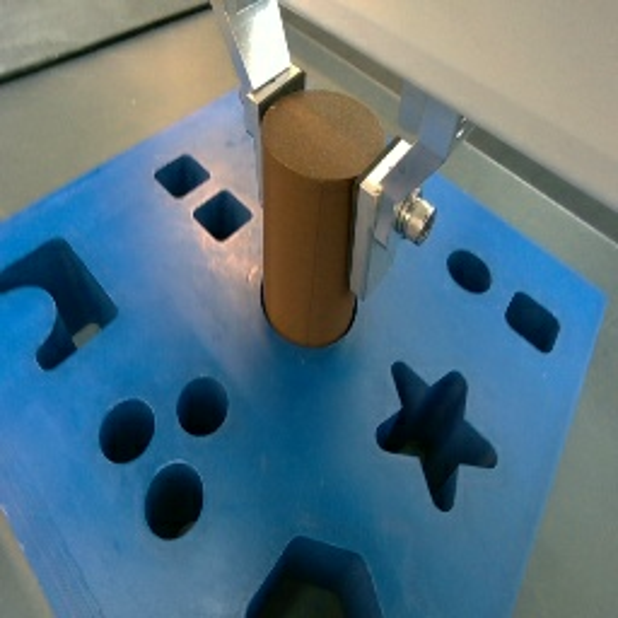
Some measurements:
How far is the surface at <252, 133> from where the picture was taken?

12.6 cm

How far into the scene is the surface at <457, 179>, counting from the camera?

30.6 cm

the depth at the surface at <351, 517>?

12.4 cm

